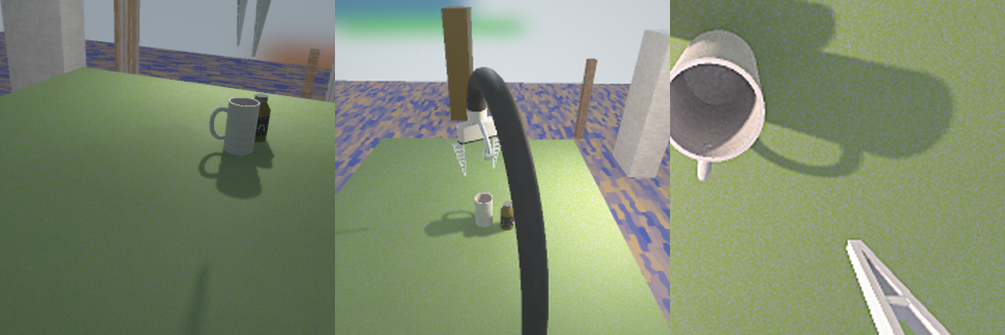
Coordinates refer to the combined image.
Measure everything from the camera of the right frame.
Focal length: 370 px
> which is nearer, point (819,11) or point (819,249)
point (819,11)
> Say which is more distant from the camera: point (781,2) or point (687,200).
point (687,200)
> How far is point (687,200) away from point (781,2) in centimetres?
20.9 cm
